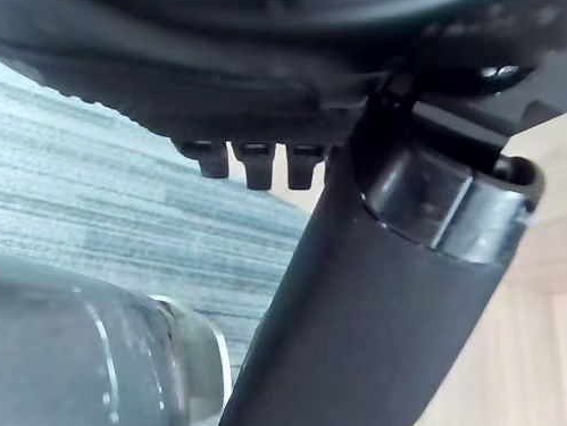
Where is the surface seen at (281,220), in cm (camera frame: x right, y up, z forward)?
(-0.4, -1.3, 54.3)

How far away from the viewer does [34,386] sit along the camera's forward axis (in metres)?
0.08

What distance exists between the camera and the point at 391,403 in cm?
5.2

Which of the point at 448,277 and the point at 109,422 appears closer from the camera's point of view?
the point at 448,277

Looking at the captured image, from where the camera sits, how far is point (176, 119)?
0.234ft

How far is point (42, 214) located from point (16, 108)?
14.1 cm

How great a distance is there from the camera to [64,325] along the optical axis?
97mm

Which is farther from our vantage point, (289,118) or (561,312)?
(561,312)

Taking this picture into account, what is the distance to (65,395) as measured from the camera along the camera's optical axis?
0.288 ft

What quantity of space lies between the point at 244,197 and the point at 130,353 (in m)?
0.43

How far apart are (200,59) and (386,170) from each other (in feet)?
0.09

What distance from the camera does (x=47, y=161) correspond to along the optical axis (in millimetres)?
448

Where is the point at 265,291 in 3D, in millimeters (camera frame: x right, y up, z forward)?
(-27, -116, 496)

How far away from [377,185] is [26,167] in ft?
1.67

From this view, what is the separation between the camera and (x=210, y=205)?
1.666 feet

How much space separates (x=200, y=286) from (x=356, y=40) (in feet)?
1.50

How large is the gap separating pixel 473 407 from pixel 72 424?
58.3 centimetres

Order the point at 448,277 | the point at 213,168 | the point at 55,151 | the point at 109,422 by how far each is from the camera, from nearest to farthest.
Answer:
the point at 448,277
the point at 109,422
the point at 213,168
the point at 55,151

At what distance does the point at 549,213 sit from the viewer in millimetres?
347

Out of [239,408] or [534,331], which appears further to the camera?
[534,331]

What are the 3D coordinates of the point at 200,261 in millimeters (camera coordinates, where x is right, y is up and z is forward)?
(-115, -69, 476)

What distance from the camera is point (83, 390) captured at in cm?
9.2

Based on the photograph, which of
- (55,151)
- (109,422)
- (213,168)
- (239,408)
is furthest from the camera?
(55,151)
